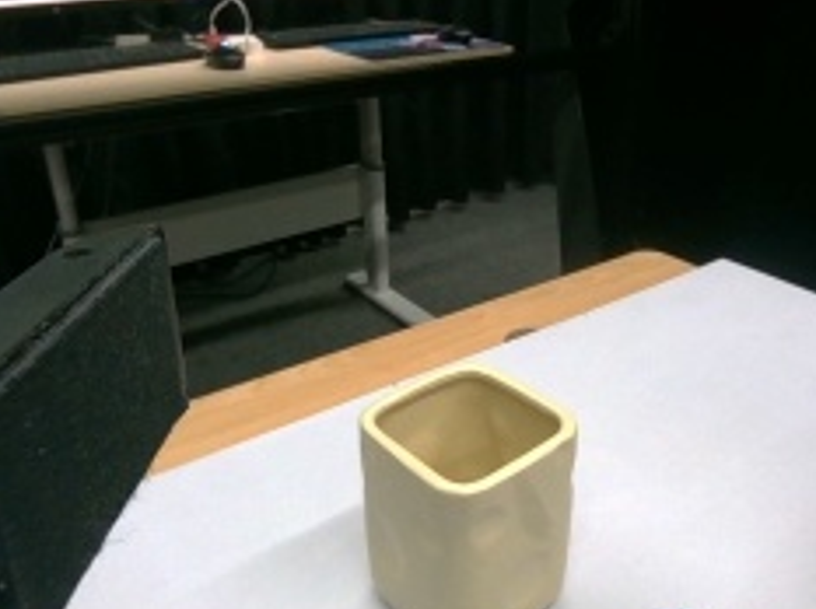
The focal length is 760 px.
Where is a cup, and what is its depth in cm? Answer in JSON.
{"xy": [471, 509], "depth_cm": 30.8}
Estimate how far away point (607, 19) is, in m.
1.634
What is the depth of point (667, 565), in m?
0.412
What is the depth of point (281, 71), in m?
1.356
